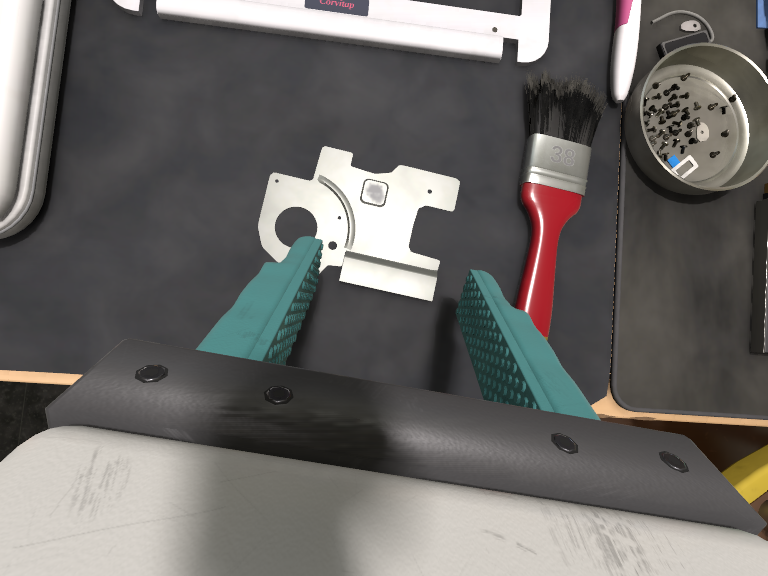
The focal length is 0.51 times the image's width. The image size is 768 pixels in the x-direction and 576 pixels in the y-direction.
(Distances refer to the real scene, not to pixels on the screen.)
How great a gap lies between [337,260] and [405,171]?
6.6cm

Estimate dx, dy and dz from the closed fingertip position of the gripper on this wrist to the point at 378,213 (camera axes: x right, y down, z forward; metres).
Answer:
(-0.007, -0.039, 0.048)

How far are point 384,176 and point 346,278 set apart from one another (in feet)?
0.210

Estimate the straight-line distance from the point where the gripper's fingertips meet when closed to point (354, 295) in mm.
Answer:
50

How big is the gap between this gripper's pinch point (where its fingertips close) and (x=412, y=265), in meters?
0.050

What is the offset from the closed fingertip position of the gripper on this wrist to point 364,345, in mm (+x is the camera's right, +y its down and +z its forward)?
(-15, 37, 43)

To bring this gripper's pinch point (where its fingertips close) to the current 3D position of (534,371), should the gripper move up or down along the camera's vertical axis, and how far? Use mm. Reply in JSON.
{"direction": "down", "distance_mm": 28}

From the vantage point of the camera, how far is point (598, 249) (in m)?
0.245

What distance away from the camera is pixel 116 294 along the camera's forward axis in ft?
0.718

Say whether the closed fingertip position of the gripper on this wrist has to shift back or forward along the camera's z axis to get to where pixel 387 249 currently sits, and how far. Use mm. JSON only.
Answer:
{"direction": "forward", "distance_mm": 47}

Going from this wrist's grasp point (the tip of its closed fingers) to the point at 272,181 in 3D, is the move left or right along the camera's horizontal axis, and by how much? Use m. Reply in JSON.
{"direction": "left", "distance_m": 0.067}

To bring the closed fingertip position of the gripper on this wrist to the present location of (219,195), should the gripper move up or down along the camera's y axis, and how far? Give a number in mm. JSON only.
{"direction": "up", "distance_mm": 48}

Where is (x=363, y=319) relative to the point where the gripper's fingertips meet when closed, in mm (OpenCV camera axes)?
(-15, 23, 44)

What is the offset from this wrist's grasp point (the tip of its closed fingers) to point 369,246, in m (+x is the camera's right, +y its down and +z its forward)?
(-0.012, -0.019, 0.046)

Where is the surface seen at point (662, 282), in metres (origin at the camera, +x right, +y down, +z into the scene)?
(0.170, -0.003, 0.245)

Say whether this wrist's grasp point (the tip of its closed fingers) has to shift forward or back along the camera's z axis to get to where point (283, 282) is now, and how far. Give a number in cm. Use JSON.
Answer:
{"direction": "back", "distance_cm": 5.7}

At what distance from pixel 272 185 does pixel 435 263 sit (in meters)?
0.103

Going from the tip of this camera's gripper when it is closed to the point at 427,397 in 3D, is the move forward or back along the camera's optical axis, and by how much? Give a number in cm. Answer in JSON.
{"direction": "back", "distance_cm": 11.1}

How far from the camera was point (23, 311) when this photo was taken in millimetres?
214

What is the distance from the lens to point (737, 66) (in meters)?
0.244
